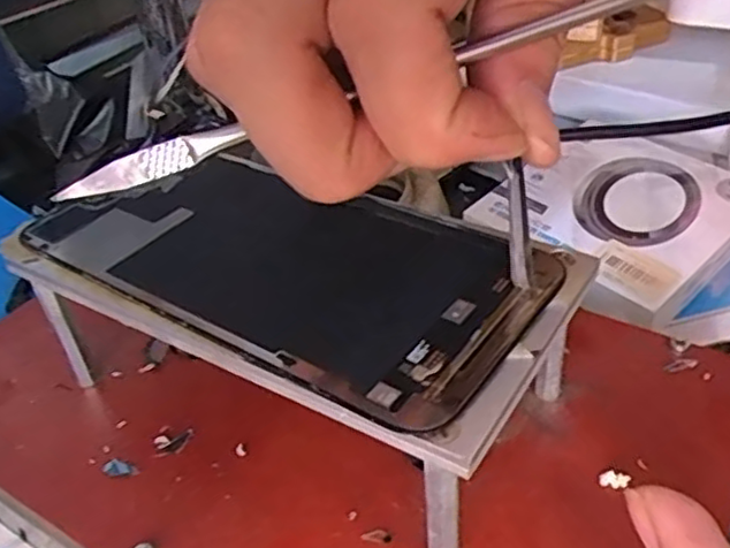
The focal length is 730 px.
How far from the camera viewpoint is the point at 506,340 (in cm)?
17.5

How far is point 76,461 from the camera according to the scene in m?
0.229

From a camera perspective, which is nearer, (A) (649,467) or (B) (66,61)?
(A) (649,467)

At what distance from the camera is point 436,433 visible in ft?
0.514

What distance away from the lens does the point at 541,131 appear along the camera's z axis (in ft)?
0.511

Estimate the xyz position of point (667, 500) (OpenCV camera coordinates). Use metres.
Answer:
(0.064, 0.048, 0.153)

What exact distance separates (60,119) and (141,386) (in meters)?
0.281

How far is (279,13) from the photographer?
130mm

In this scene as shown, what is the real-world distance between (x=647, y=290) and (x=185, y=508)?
0.207 m

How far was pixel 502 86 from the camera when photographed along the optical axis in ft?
0.520

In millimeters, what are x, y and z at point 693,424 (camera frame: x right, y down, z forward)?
(99, 45, 220)

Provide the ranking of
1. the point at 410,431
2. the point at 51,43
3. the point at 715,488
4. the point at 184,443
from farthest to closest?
the point at 51,43 → the point at 184,443 → the point at 715,488 → the point at 410,431

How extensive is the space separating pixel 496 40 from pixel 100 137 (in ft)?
1.294

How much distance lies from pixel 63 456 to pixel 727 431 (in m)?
0.204

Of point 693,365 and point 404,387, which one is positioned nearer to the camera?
point 404,387

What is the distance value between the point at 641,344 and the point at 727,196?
0.139 meters

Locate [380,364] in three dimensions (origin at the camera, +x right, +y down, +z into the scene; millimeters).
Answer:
(4, 21, 172)

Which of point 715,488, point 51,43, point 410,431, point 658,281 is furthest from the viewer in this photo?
point 51,43

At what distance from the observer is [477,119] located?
144mm

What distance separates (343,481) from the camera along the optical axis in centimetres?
21.3

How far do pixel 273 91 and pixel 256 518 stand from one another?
0.127 meters

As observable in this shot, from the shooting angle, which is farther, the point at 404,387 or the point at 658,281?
the point at 658,281

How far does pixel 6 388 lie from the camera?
0.848 feet
